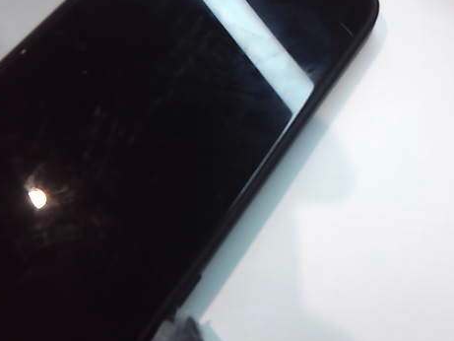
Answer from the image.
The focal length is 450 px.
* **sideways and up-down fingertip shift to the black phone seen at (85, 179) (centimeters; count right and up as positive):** [-3, 1]
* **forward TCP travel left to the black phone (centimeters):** 3
